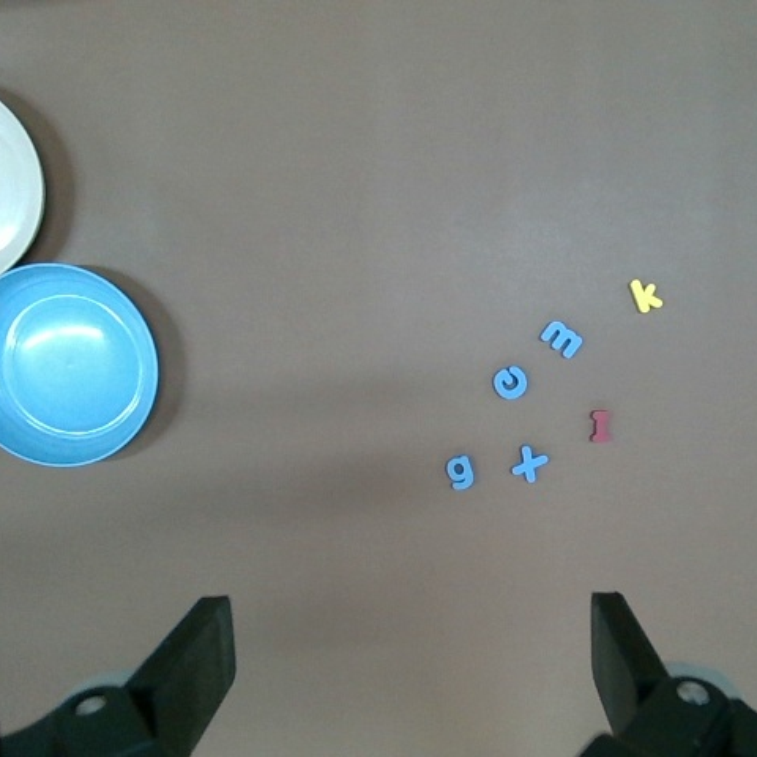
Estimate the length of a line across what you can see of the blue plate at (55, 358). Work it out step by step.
Real size: about 19.8 cm
Edges: (55, 264), (55, 466)
Size in pixels = 466 - 264 = 202 px
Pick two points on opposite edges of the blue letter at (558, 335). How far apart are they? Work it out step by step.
Real size: about 3.7 cm
Edges: (546, 326), (576, 349)
Size in pixels = sqrt((576 - 546)^2 + (349 - 326)^2) = 38 px
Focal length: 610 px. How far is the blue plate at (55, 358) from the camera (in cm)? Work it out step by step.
Depth = focal length * real size / size in pixels = 610 * 19.8 / 202 = 59.8 cm
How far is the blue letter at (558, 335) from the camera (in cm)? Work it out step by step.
Depth = focal length * real size / size in pixels = 610 * 3.7 / 38 = 59.4 cm
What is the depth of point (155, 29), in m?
0.573
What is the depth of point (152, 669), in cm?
11.5
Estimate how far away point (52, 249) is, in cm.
59.8
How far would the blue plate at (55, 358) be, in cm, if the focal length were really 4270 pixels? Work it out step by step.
Depth = focal length * real size / size in pixels = 4270 * 19.8 / 202 = 418.5 cm
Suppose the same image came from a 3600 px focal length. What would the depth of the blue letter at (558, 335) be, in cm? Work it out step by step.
Depth = focal length * real size / size in pixels = 3600 * 3.7 / 38 = 350.5 cm
